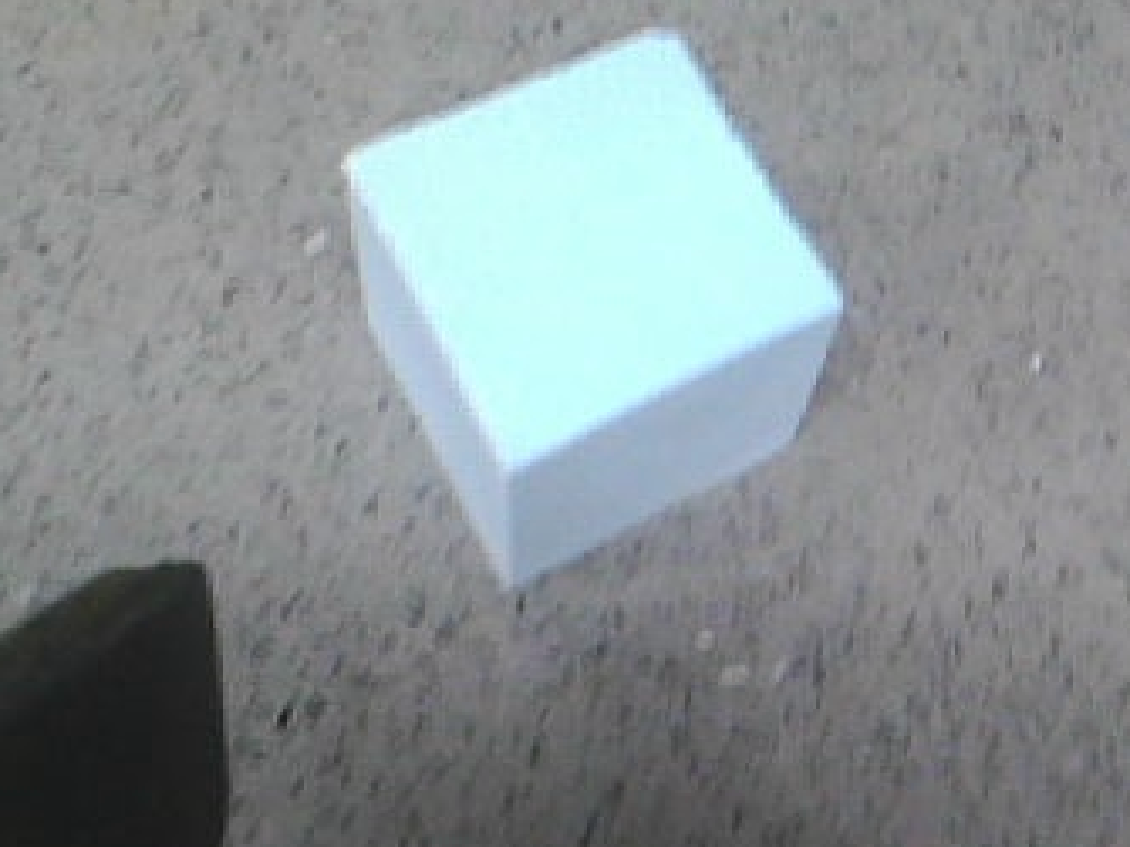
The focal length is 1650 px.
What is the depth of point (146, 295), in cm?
30.8
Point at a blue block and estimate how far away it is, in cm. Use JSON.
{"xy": [602, 305], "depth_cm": 25.5}
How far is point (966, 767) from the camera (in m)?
0.292
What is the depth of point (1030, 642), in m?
0.304
